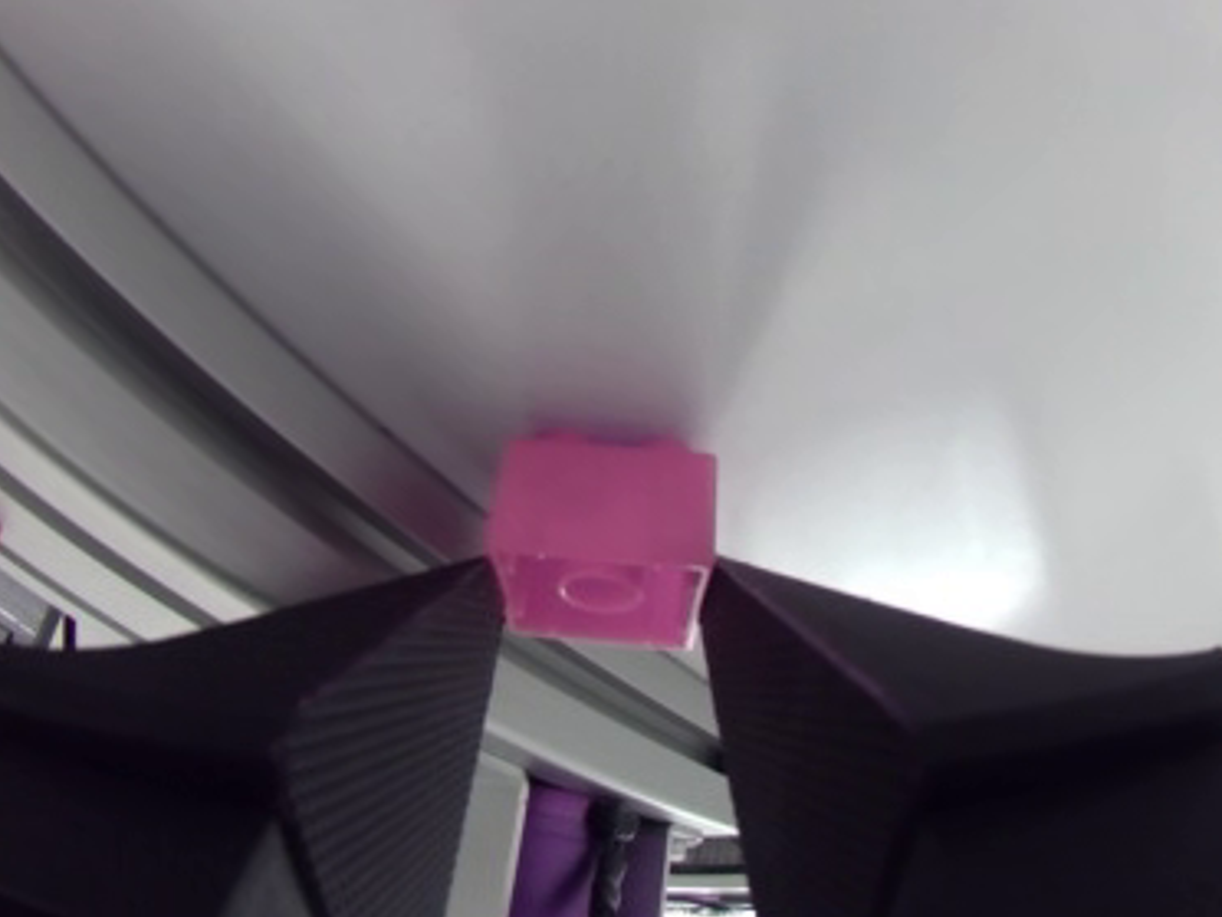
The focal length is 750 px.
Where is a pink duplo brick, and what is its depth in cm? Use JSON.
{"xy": [602, 527], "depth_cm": 9.6}
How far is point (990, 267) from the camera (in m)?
0.084
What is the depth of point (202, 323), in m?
0.097
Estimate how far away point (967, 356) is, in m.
0.095
